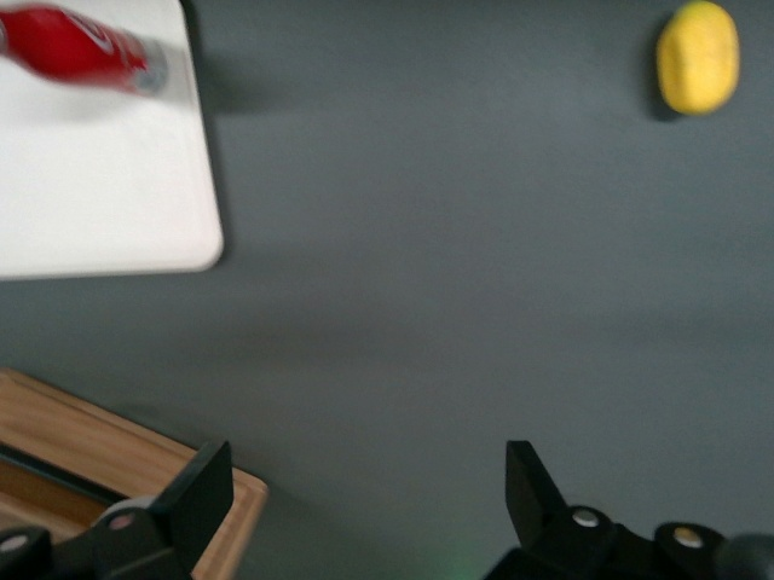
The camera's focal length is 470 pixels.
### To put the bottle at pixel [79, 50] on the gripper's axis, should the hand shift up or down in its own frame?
up

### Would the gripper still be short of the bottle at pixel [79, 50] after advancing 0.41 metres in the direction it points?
no

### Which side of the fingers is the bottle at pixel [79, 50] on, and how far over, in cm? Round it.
left: 21

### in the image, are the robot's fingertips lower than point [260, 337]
yes

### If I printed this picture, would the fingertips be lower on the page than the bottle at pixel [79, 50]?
yes

